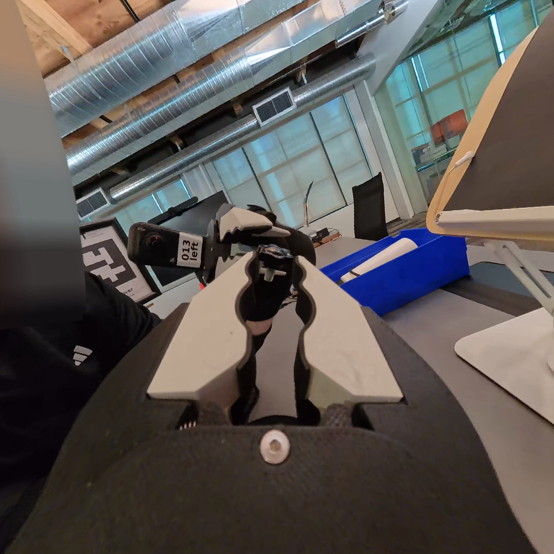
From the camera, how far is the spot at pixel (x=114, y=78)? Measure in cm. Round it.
229 centimetres.
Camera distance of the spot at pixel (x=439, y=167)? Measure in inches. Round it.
177 inches.
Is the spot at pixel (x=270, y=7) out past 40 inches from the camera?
Yep.
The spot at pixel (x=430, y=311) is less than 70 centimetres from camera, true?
Yep.
